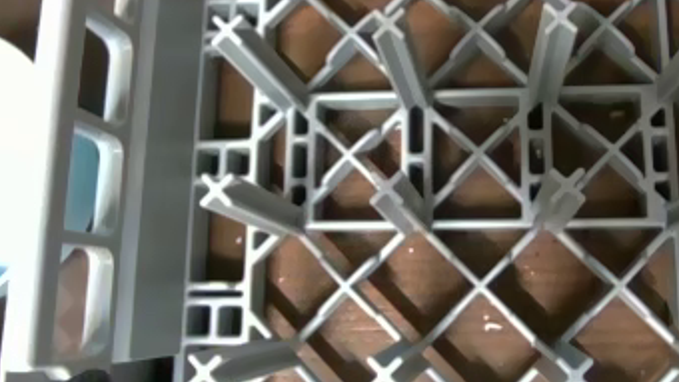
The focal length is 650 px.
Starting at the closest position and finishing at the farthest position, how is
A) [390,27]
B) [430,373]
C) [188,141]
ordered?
[390,27] < [430,373] < [188,141]

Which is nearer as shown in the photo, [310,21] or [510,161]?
[510,161]

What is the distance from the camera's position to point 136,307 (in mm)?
250

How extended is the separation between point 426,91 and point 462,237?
6.3 centimetres

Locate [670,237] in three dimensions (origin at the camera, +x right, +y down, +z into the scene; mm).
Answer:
(128, 18, 237)

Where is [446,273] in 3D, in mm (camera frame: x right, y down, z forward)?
(46, 35, 272)

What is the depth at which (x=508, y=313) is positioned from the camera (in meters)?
0.252

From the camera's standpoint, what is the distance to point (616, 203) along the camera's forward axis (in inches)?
10.03

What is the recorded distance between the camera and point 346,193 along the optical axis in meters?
0.282

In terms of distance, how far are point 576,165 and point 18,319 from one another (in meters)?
0.204

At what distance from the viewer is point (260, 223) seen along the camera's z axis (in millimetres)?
239

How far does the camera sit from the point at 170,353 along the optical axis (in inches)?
10.66

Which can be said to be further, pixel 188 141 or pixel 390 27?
pixel 188 141

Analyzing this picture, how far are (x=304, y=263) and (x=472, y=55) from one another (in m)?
0.117

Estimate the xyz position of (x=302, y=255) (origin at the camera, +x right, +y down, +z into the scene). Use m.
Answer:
(-0.015, 0.028, 0.287)

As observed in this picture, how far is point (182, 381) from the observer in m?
0.277

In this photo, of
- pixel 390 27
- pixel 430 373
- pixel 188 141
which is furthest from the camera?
pixel 188 141

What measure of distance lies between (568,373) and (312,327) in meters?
0.104

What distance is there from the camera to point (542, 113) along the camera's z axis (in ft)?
0.862

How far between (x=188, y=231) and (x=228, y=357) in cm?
8.8

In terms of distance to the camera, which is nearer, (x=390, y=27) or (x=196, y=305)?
(x=390, y=27)

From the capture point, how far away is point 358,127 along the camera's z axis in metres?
0.285

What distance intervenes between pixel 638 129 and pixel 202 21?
0.637 feet
